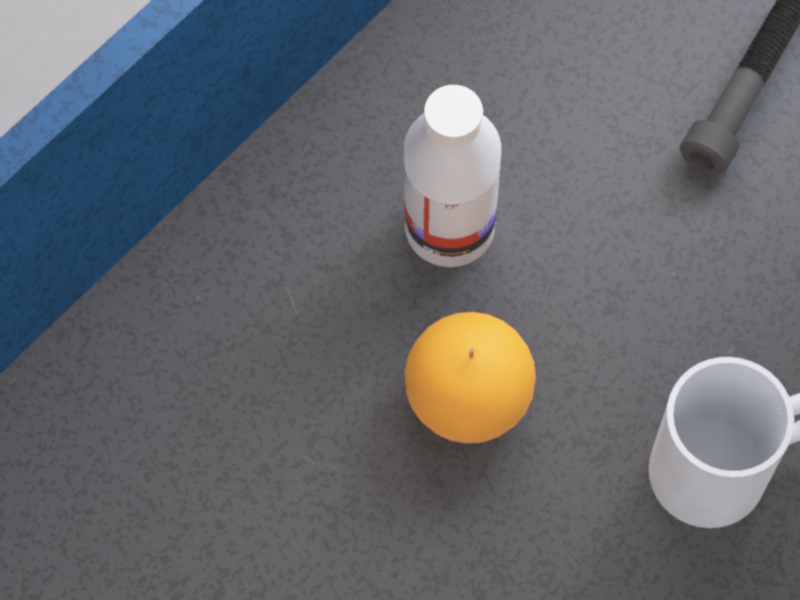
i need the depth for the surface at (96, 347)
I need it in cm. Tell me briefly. Looks like 120.2 cm.
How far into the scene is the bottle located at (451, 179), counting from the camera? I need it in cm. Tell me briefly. Around 111.9 cm.
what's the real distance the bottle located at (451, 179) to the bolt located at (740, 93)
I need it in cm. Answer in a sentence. The distance is about 21.4 cm.
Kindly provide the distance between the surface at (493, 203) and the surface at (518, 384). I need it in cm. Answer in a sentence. The distance is about 10.7 cm.
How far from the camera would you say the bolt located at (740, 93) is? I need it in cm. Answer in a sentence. It's roughly 123.2 cm from the lens.
